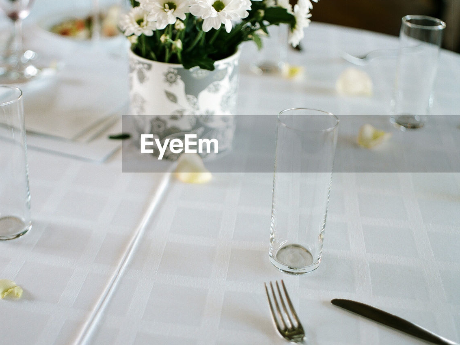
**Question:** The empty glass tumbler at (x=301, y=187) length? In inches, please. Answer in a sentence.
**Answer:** At its longest, the empty glass tumbler at (x=301, y=187) measures roughly 6.8 in.

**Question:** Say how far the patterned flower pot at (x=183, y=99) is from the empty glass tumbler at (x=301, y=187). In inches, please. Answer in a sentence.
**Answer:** The 3D distance between the patterned flower pot at (x=183, y=99) and the empty glass tumbler at (x=301, y=187) comes to 9.0 in.

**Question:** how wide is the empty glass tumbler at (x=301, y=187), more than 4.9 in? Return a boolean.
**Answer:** False

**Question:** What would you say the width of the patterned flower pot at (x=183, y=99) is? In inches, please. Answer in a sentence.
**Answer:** The width across the patterned flower pot at (x=183, y=99) works out to 5.2 in.

